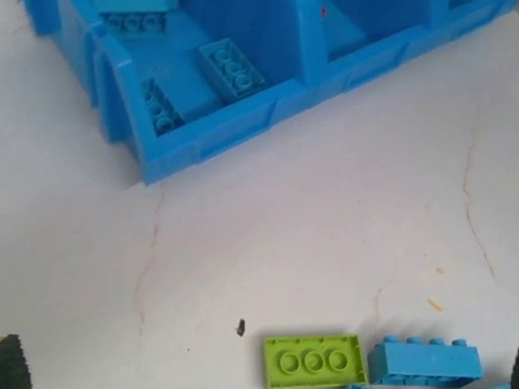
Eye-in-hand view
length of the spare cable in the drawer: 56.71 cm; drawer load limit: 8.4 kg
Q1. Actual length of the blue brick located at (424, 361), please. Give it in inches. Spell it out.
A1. Three inches

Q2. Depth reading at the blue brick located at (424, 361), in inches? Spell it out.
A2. Twelve inches

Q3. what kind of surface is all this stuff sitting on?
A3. it's a pale, whitish surface with some thin reddish marks and little specks on it.

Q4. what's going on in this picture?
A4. a blue plastic bin with some toy bricks in it sits on a pale surface, with a few more bricks lying near the bottom edge.

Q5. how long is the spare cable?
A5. the spare cable is 56.71 cm long.

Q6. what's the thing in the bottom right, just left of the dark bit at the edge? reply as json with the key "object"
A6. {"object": "blue toy brick"}

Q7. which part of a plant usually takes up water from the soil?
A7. the roots

